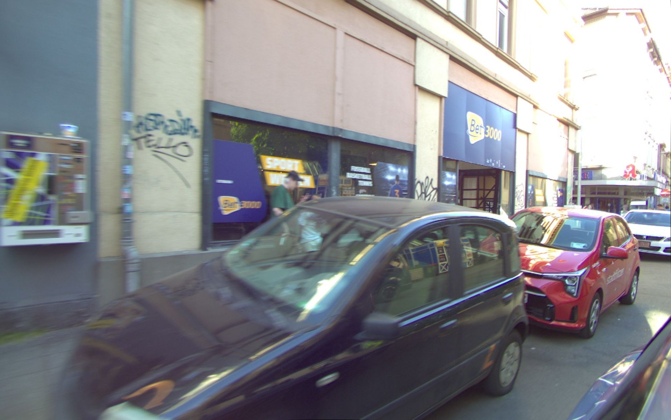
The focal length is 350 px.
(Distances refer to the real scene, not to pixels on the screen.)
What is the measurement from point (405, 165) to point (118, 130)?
5430mm

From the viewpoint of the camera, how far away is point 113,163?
4001mm

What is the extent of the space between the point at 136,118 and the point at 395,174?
495cm

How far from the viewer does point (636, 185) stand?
2586 centimetres

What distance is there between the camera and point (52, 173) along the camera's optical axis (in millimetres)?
3349

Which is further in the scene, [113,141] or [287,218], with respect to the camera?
[113,141]

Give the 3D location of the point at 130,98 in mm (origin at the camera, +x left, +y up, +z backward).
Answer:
(2304, 1188, -3991)

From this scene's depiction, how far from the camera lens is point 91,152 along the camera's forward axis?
12.6ft

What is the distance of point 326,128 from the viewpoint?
5936mm

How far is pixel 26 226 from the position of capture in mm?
3275

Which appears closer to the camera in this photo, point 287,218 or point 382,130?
point 287,218

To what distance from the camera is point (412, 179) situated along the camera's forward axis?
7.74 meters

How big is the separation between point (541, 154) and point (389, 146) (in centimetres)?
873

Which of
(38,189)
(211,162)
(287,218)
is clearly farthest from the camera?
(211,162)

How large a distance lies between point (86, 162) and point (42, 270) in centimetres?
116

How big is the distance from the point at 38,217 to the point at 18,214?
15 centimetres

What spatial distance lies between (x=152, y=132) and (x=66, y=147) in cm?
100

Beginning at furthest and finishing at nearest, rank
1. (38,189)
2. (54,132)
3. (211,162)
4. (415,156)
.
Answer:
(415,156)
(211,162)
(54,132)
(38,189)

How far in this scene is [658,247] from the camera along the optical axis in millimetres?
10432

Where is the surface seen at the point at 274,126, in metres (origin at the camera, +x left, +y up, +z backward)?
(0.87, 1.18, -5.37)

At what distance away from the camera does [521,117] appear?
37.7 ft

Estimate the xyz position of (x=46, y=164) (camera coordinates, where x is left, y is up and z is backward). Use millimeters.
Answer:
(2760, 389, -3365)

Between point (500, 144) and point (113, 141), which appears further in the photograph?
point (500, 144)
